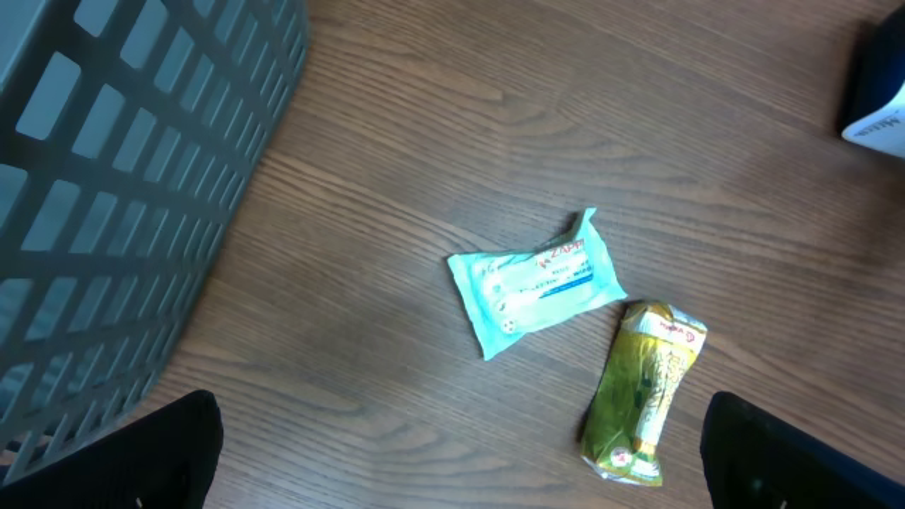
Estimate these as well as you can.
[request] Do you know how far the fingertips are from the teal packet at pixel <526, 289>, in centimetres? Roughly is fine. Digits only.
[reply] 26
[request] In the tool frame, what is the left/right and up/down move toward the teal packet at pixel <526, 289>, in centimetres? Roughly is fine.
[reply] right by 5, down by 10
